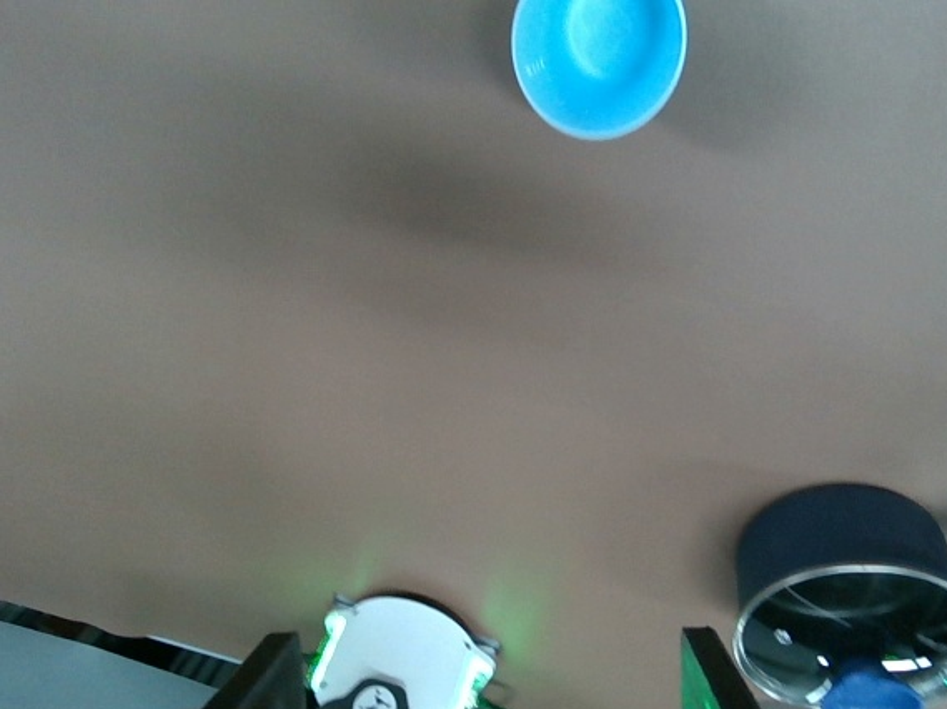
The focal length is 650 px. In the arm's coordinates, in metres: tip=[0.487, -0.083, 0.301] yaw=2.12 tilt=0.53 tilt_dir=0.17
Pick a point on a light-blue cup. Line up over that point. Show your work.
Light-blue cup: pixel (596, 62)
Going straight down, the gripper lands at: (612, 231)
Gap right in the image: about -0.014 m
Gap up in the image: about 0.096 m
Image right, in the arm's axes = (cos(yaw), sin(yaw)) = (cos(2.12), sin(2.12)) = (-0.522, 0.853)
Image up, in the arm's axes = (-sin(yaw), cos(yaw)) = (-0.853, -0.522)
Move = gap right * image right + gap up * image up = -0.014 * (-0.522, 0.853) + 0.096 * (-0.853, -0.522) = (-0.075, -0.062) m
Goal = tip + move = (0.487, -0.083) + (-0.075, -0.062) = (0.412, -0.145) m
Distance to move = sqrt((-0.075)^2 + (-0.062)^2) = 0.097 m
Lined up before moving (within 0.02 m)? 0.097 >= 0.02, so no
